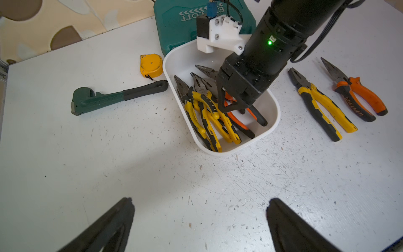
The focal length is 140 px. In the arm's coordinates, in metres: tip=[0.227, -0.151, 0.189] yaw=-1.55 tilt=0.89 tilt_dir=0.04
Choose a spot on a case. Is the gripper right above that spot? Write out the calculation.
Case: at (174, 28)
Spot straight below the gripper: (204, 197)
Error right in the picture: about -0.068 m
Error up in the picture: about 0.356 m
Picture right, in the arm's axes = (cos(yaw), sin(yaw)) = (cos(-1.55), sin(-1.55)) = (0.021, -1.000)
Picture up, in the arm's axes = (-sin(yaw), cos(yaw)) = (1.000, 0.021)
Move = error right * picture right + error up * picture up = -0.068 * (0.021, -1.000) + 0.356 * (1.000, 0.021) = (0.355, 0.075) m
Target = tip + move = (0.227, -0.151) + (0.355, 0.075) = (0.582, -0.076) m
Length of the move = sqrt(0.355^2 + 0.075^2) = 0.363 m
Lined up (within 0.02 m)? 0.363 >= 0.02, so no
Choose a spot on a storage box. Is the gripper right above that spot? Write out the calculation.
Storage box: at (272, 104)
Spot straight below the gripper: (204, 197)
Error right in the picture: about 0.128 m
Error up in the picture: about 0.143 m
Picture right, in the arm's axes = (cos(yaw), sin(yaw)) = (cos(-1.55), sin(-1.55)) = (0.021, -1.000)
Picture up, in the arm's axes = (-sin(yaw), cos(yaw)) = (1.000, 0.021)
Move = error right * picture right + error up * picture up = 0.128 * (0.021, -1.000) + 0.143 * (1.000, 0.021) = (0.146, -0.125) m
Target = tip + move = (0.227, -0.151) + (0.146, -0.125) = (0.373, -0.276) m
Length of the move = sqrt(0.146^2 + (-0.125)^2) = 0.192 m
Lined up (within 0.02 m)? 0.192 >= 0.02, so no
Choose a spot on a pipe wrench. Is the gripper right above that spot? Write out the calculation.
Pipe wrench: at (104, 97)
Spot straight below the gripper: (204, 197)
Error right in the picture: about -0.231 m
Error up in the picture: about 0.202 m
Picture right, in the arm's axes = (cos(yaw), sin(yaw)) = (cos(-1.55), sin(-1.55)) = (0.021, -1.000)
Picture up, in the arm's axes = (-sin(yaw), cos(yaw)) = (1.000, 0.021)
Move = error right * picture right + error up * picture up = -0.231 * (0.021, -1.000) + 0.202 * (1.000, 0.021) = (0.197, 0.235) m
Target = tip + move = (0.227, -0.151) + (0.197, 0.235) = (0.424, 0.084) m
Length of the move = sqrt(0.197^2 + 0.235^2) = 0.307 m
Lined up (within 0.02 m)? 0.307 >= 0.02, so no
